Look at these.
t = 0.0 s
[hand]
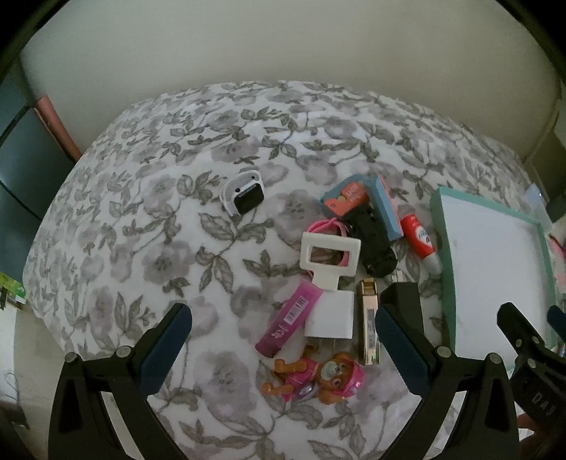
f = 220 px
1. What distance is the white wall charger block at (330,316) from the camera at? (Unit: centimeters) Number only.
17.1
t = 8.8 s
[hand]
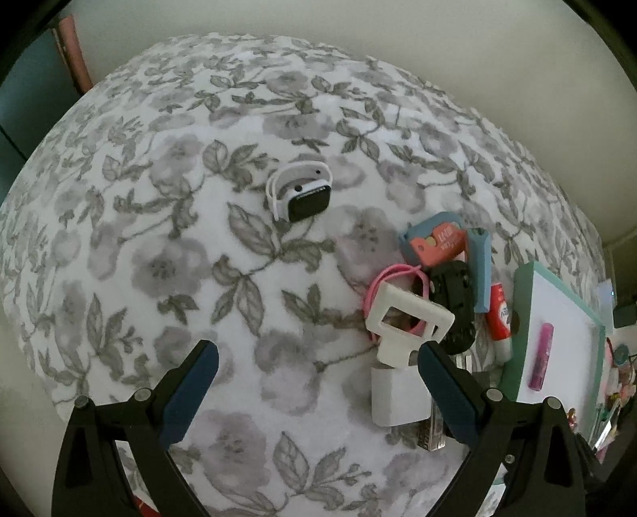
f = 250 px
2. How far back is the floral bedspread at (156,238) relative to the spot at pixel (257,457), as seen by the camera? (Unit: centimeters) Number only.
4.8
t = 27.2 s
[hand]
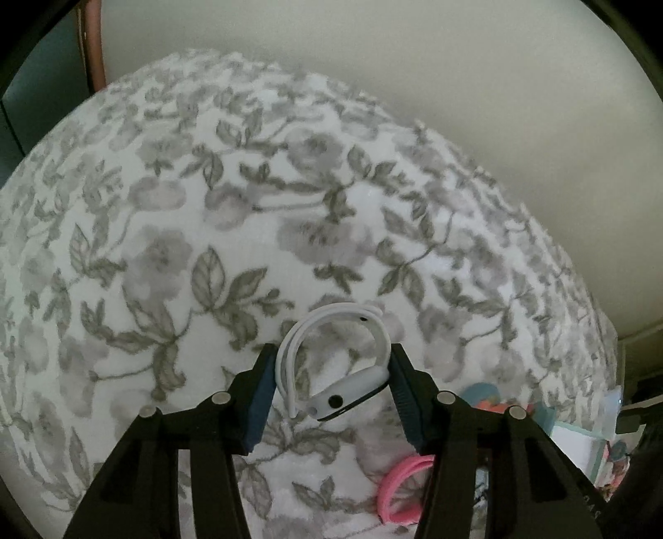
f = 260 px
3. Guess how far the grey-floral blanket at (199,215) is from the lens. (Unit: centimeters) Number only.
18.1
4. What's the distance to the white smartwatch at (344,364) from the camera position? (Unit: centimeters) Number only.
16.6
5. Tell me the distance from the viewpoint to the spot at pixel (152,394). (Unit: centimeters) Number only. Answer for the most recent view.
12.7
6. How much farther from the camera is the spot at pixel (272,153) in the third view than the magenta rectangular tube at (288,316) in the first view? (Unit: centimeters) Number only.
5.1
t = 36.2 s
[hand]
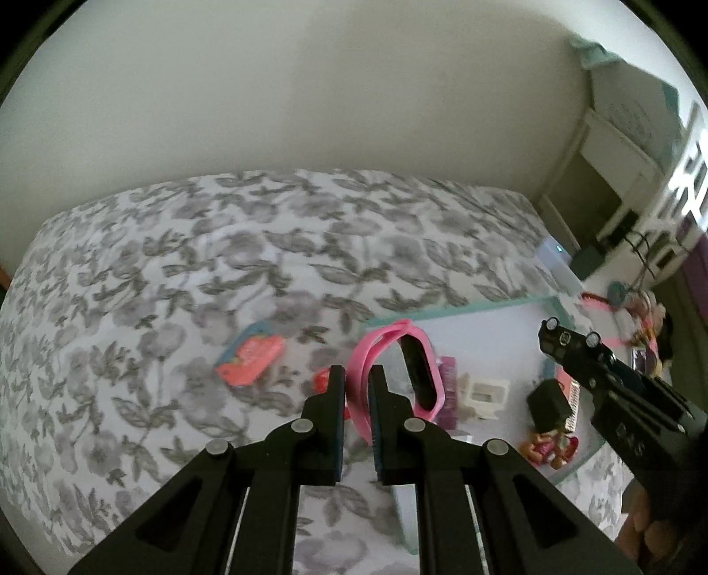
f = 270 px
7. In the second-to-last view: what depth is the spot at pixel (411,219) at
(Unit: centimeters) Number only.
22.7
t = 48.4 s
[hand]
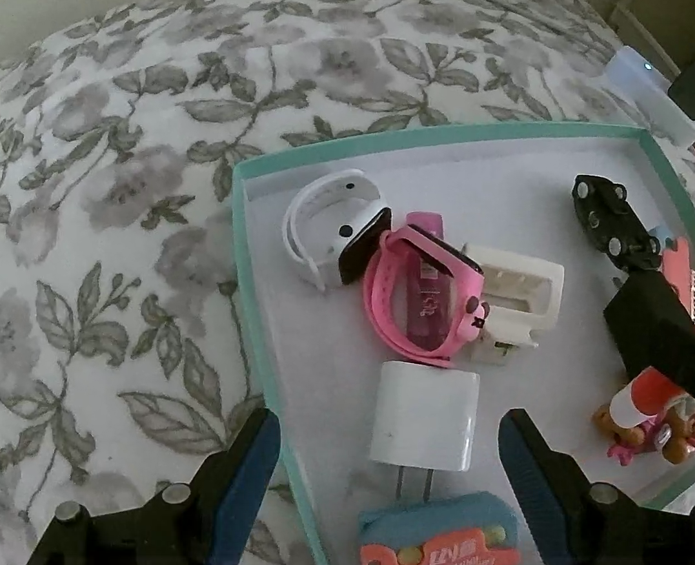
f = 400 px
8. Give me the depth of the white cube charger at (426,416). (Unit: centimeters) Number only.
14.6
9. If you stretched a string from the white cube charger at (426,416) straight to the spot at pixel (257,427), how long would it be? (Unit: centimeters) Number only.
7.2
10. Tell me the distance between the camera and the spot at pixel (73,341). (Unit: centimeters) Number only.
18.2
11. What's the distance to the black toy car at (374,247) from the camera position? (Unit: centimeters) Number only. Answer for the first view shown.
19.9
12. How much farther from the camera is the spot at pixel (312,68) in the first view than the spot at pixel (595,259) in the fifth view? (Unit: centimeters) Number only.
18.5
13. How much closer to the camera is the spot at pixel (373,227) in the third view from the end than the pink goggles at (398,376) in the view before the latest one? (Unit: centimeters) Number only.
4.8
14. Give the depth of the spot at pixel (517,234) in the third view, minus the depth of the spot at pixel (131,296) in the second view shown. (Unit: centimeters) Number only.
11.4
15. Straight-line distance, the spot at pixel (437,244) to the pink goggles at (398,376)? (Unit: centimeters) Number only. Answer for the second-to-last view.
19.1
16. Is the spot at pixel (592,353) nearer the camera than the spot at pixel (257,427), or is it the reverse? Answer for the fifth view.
spot at pixel (257,427)
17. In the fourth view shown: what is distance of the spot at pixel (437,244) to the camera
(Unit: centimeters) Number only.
35.3
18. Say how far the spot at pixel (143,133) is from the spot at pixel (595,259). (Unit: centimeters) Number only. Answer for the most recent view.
30.3
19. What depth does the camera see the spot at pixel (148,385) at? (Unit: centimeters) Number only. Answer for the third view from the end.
12.8
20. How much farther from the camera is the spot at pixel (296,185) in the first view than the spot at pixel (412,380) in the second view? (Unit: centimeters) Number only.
12.4
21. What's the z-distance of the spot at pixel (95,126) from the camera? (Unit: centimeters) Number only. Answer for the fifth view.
23.5
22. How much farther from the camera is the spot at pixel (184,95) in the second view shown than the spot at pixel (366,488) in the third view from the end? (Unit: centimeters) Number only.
11.9
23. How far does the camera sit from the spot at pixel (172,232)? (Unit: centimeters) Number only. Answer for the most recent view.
20.7
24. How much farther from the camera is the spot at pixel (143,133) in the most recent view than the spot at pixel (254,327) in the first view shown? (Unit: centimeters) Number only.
3.7
